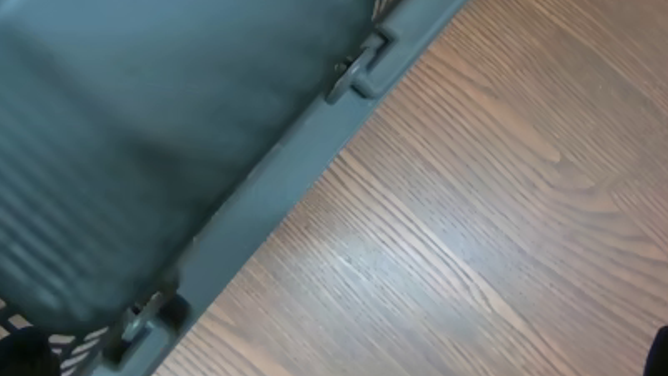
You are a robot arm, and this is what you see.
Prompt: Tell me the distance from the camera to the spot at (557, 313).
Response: 46.2 centimeters.

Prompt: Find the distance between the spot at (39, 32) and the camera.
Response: 42.0 centimeters.

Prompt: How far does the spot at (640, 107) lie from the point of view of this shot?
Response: 47.3 centimeters.

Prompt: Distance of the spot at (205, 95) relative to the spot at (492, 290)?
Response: 28.6 centimeters.

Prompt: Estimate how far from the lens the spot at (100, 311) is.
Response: 42.1 centimeters.

